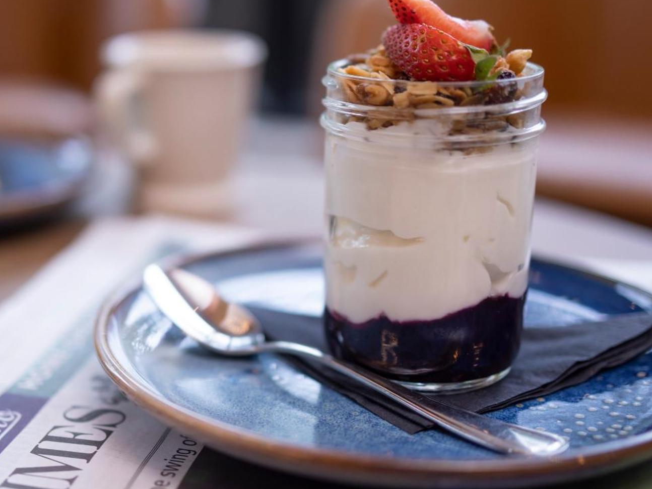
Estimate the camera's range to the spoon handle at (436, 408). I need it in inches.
Approx. 17.5 inches.
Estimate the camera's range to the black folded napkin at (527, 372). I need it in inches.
Approx. 18.8 inches.
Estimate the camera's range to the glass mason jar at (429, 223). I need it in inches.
Approx. 17.9 inches.
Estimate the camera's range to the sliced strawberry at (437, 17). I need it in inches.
Approx. 18.1 inches.
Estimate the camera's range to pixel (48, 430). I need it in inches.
Approx. 18.4 inches.
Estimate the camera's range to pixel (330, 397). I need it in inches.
Approx. 18.2 inches.
